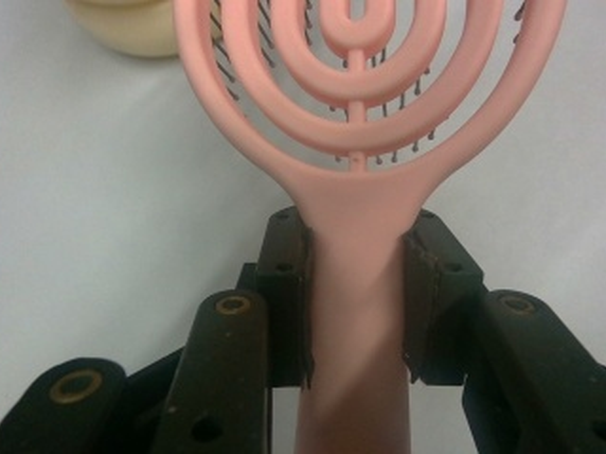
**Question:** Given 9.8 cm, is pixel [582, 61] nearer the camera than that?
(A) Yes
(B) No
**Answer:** (B)

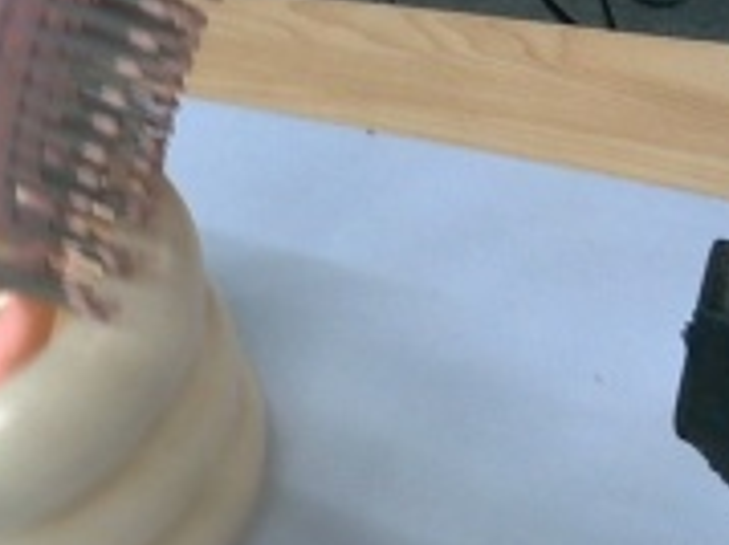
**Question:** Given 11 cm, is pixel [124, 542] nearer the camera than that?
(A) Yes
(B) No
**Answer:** (B)

